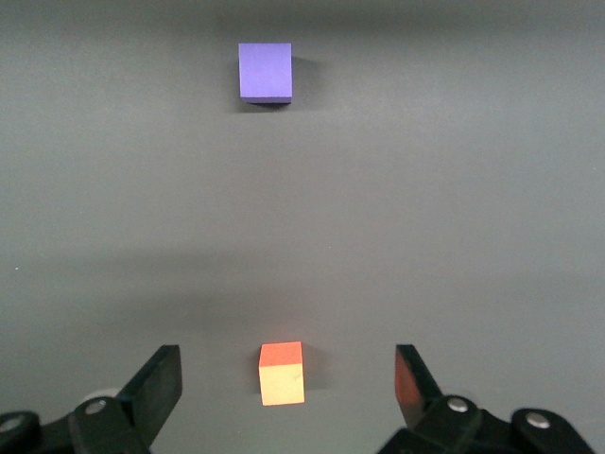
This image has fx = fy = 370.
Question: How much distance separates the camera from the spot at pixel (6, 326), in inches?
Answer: 21.3 inches

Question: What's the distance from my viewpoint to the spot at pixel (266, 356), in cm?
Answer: 53.8 centimeters

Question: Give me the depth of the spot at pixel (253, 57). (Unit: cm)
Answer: 42.7 centimeters

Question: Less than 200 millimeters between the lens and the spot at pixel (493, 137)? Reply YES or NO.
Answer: NO

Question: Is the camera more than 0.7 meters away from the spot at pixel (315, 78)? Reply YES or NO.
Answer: NO

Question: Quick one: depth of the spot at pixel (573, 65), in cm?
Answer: 49.7 centimeters

